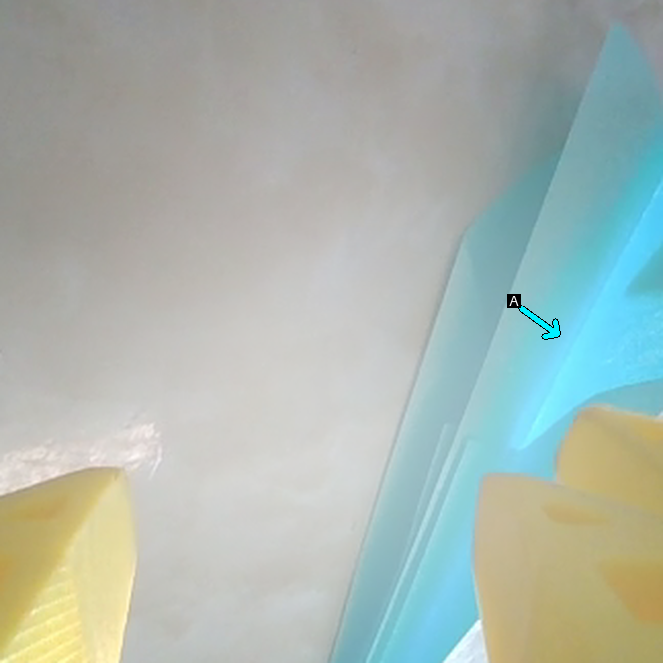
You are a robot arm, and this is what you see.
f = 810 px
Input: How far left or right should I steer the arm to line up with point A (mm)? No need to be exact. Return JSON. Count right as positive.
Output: {"right_mm": 64}
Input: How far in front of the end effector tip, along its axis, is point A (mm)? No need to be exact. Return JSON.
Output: {"value_mm": 100}
